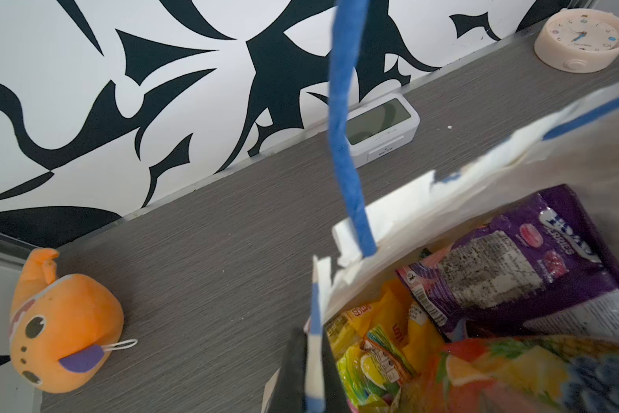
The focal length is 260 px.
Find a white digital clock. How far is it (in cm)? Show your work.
Pixel: (381, 126)
Edge pixels: (367, 103), (391, 150)
Size in the image = sqrt((391 - 367)^2 + (150 - 103)^2) = 53 px
True size ≈ 8.5 cm
Depth = focal length * true size / size in the image = 260 * 8.5 / 53 = 41.7 cm
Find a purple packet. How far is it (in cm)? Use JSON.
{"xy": [536, 254], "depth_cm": 18.6}
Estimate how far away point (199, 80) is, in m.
0.389
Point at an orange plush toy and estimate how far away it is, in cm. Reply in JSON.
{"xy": [66, 313], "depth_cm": 30.6}
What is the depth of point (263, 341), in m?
0.346
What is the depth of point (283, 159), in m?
0.485
